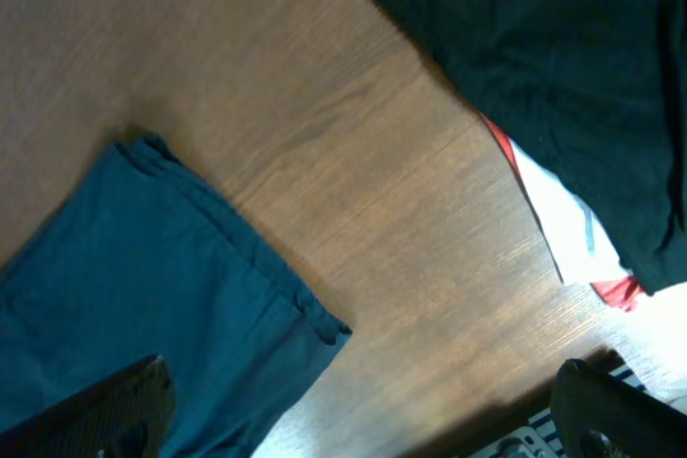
- lateral move to align with the black garment at column 622, row 84: right 19 cm
- tool tip to the black garment at column 622, row 84 along axis: 24 cm
